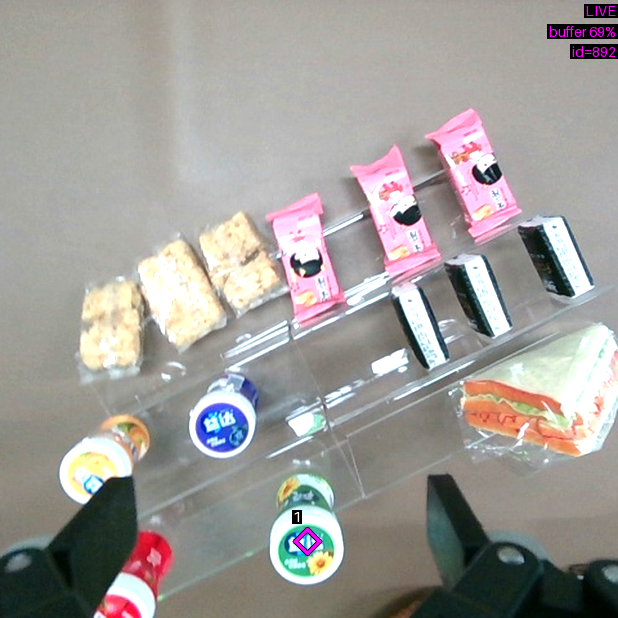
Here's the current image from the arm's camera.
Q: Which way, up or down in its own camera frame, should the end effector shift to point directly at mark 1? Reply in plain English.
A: Nudge it down.
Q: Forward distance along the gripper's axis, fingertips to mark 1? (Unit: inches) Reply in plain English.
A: About 7.7 inches, forward only.
